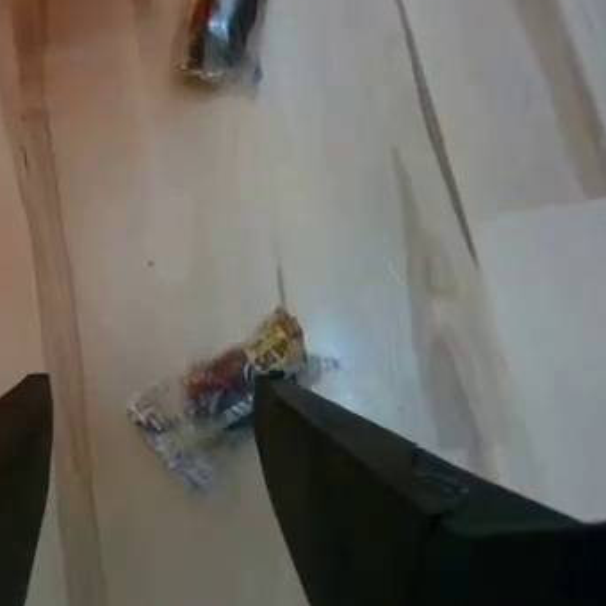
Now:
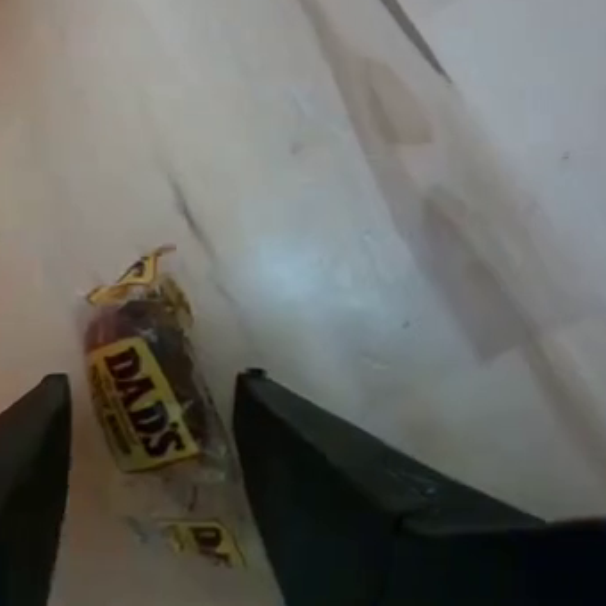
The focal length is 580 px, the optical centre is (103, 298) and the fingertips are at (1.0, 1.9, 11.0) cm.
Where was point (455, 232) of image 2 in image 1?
[448, 359]
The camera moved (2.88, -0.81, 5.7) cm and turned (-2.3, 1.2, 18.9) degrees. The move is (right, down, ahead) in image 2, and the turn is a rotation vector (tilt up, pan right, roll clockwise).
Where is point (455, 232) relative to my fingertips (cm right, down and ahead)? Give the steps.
Match in image 1: (448, 359)
Lens distortion: small, but the parallax is too slight for a reliable depth
Depth: about 10.7 cm
Right of the camera = (x - centre x) * depth / focal length = (455 - 103) * 10.7 / 580 = 6.5 cm
Down from the camera = (y - centre y) * depth / focal length = (232 - 298) * 10.7 / 580 = -1.2 cm
From the fingertips = (right, down, depth) - fingertips = (6.5, -1.2, 10.7) - (1.0, 1.9, 11.0) = (5.5, -3.1, -0.3) cm
Is that point where the fingertips would close? no
